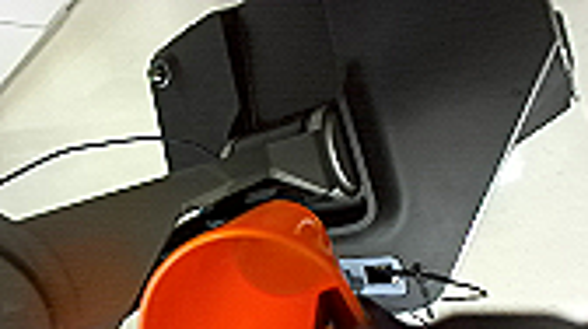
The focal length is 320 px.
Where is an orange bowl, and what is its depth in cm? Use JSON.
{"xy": [246, 285], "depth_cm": 16.2}
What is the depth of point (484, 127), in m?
0.36
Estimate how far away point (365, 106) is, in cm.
41.9
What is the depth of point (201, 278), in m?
0.14
